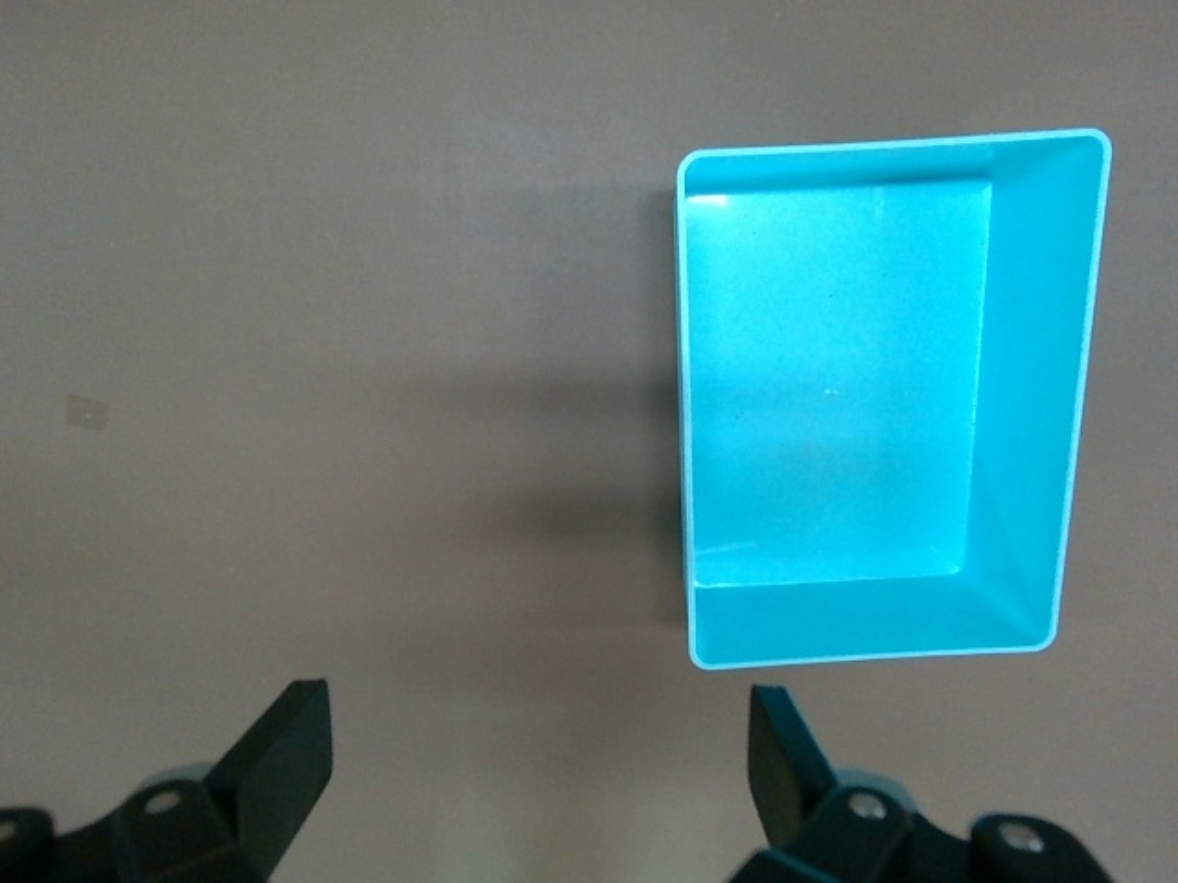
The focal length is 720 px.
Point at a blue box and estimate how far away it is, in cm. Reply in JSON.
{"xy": [886, 295], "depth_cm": 50.8}
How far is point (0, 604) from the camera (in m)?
0.558
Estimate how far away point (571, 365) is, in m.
0.518
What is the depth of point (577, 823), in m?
0.608
